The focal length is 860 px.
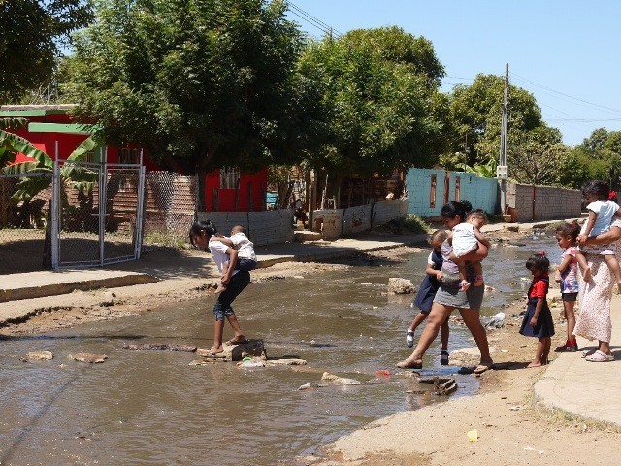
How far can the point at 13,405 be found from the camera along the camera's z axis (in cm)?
763

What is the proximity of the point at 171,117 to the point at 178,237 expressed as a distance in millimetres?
3242

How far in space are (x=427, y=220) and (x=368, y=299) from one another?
2450 centimetres

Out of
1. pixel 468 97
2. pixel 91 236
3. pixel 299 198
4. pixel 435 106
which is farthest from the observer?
pixel 468 97

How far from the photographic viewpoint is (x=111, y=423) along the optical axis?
7184 mm

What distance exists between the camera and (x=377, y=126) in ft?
93.7

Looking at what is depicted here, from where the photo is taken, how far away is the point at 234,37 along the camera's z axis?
2100 centimetres

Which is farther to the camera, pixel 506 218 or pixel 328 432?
pixel 506 218

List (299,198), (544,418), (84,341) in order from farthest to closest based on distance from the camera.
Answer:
(299,198) → (84,341) → (544,418)

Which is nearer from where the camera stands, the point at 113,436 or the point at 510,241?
the point at 113,436

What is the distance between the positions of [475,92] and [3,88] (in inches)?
1918

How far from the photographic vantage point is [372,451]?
6.26m

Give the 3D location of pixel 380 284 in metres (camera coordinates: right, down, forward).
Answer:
(1.52, 1.13, 18.55)

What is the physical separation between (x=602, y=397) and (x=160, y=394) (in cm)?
403

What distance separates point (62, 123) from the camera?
25.8 m

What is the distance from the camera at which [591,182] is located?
28.7 ft

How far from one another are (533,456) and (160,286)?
11.4 meters

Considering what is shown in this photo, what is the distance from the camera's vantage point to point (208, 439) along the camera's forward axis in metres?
6.84

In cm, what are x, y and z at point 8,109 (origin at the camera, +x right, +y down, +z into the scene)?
(-958, -392, 2711)

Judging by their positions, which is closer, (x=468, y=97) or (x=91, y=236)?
(x=91, y=236)

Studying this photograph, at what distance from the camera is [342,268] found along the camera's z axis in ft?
72.7

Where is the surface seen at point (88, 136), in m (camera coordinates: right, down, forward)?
(-6.59, -2.87, 25.42)

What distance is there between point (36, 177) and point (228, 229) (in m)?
5.14
